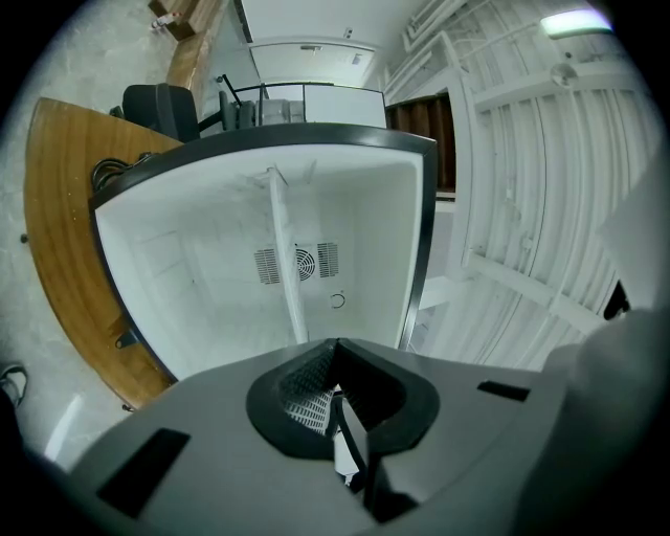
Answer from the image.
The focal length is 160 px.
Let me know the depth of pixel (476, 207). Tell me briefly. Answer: Looking through the camera, pixel (476, 207) is about 125 cm away.
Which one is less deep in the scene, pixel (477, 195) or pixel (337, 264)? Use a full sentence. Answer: Between pixel (477, 195) and pixel (337, 264), the one more in the foreground is pixel (337, 264).
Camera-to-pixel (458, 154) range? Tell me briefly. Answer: The picture puts pixel (458, 154) at a depth of 122 cm.
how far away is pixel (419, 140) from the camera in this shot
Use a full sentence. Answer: From where the picture was taken, pixel (419, 140) is about 13 cm away.
